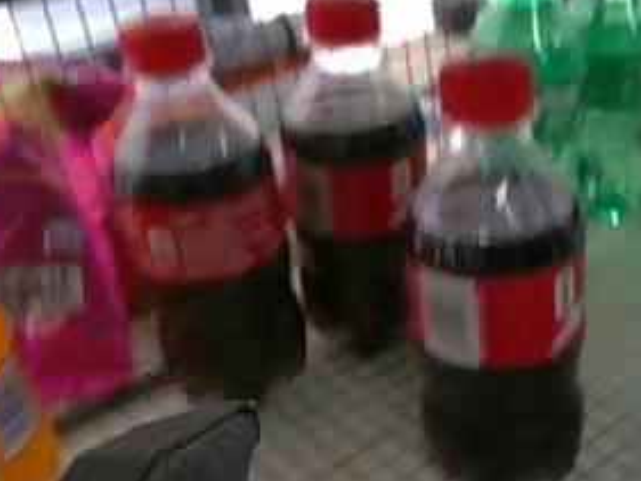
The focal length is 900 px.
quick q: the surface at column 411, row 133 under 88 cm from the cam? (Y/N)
Y

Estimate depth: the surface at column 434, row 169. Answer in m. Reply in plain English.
The camera sees the surface at column 434, row 169 at a depth of 0.287 m.

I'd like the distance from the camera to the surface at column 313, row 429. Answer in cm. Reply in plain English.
The surface at column 313, row 429 lies at roughly 36.8 cm from the camera.

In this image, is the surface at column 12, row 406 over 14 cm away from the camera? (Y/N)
Y

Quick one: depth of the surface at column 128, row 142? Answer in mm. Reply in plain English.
From where the picture was taken, the surface at column 128, row 142 is about 345 mm away.

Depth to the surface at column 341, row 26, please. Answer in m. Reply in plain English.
In camera coordinates, the surface at column 341, row 26 has a depth of 0.348 m.

